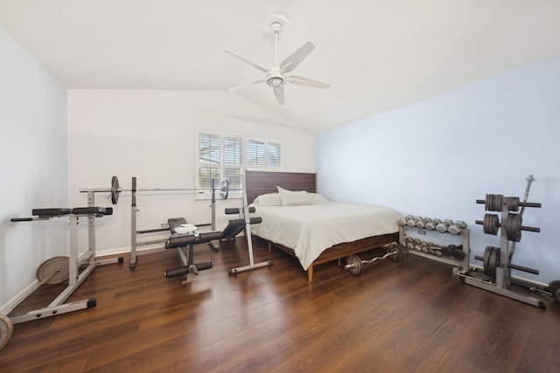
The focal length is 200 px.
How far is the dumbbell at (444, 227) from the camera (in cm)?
272.9
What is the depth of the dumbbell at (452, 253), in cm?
258.2
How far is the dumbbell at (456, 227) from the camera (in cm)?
261.0
